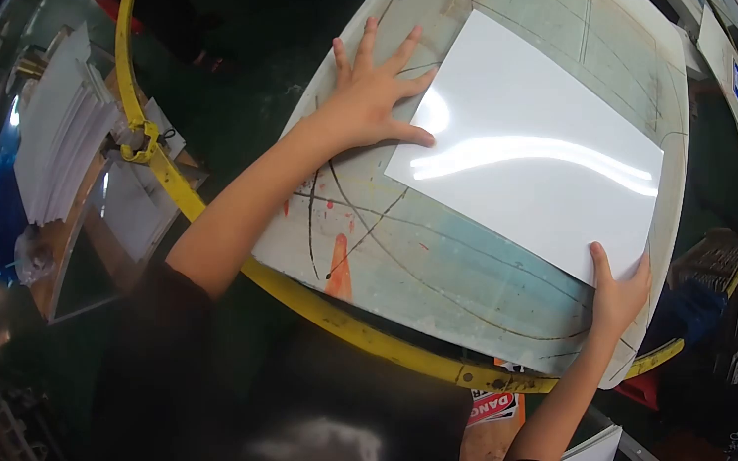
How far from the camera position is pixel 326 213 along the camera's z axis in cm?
31.1

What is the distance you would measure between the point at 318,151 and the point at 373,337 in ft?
1.03

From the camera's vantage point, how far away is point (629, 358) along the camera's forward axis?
1.024ft

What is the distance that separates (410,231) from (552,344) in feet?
0.80

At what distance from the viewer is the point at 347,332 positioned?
17.95 inches

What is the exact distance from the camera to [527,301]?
0.31 meters

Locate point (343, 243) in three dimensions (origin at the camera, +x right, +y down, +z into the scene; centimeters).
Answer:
(-2.6, 1.3, 31.1)

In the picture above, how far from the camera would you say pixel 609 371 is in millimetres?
312

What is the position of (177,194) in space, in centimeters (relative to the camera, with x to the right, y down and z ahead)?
(-33.7, -6.7, 45.3)

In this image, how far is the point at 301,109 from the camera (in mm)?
309

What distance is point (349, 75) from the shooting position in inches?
11.16

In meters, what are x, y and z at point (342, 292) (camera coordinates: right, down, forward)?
(-0.028, 0.064, 0.312)

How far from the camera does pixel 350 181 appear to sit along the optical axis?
31.0 centimetres

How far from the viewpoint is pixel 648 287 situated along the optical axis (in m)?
0.25

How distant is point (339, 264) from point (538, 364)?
28.8 centimetres
